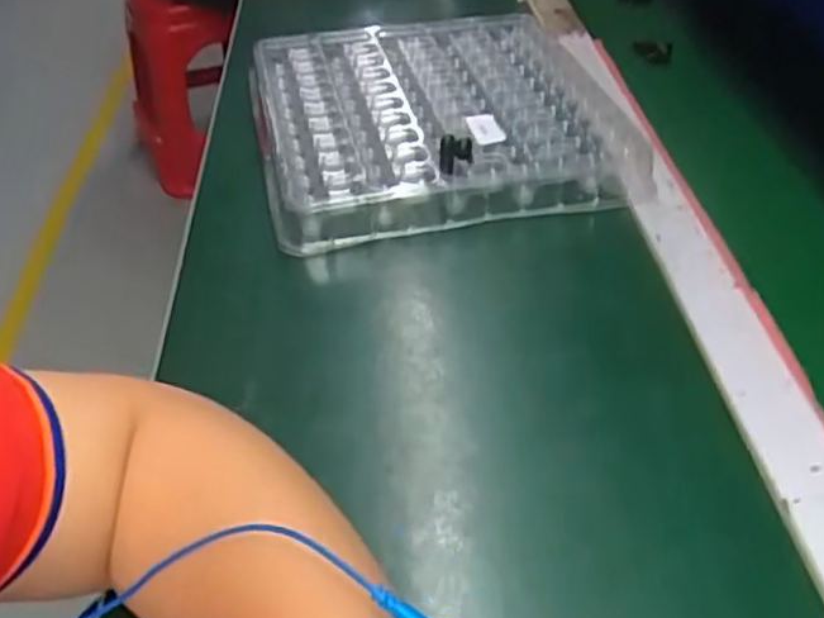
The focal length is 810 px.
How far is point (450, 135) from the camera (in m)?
0.618
